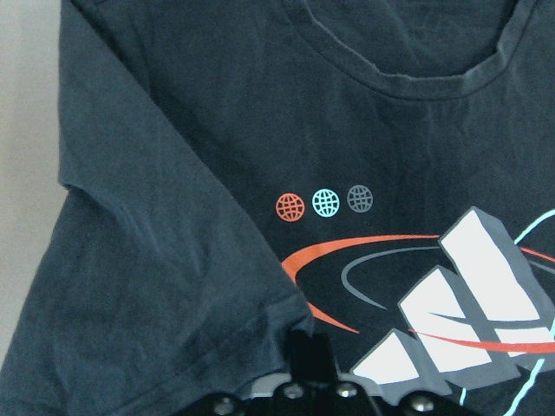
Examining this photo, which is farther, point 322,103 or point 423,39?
point 423,39

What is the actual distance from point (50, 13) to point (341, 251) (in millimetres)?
236

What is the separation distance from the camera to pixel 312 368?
12.6cm

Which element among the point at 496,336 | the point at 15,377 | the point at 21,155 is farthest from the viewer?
the point at 496,336

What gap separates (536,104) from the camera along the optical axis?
309mm

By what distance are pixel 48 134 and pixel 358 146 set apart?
0.627 ft

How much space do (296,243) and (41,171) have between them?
0.15 m

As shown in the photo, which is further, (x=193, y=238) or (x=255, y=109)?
(x=255, y=109)

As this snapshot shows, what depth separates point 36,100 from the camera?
0.24m

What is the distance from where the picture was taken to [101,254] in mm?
217

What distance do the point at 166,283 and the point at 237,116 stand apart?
115 millimetres

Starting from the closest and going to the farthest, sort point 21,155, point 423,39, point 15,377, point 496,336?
point 15,377 → point 21,155 → point 496,336 → point 423,39

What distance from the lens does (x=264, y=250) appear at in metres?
0.19

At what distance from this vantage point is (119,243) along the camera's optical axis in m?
0.22

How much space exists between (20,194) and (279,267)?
0.15m

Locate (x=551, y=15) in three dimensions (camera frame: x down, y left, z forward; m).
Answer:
(-0.158, -0.221, 0.323)

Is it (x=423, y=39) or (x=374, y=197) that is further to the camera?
(x=423, y=39)

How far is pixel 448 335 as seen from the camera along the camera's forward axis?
25.7cm

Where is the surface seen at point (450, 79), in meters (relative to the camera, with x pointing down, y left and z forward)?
(-0.094, -0.124, 0.290)

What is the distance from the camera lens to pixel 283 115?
266 millimetres

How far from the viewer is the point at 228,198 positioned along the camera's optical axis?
205 mm

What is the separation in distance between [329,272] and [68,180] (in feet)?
0.53

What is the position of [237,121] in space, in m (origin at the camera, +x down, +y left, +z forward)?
(-0.057, 0.026, 0.259)
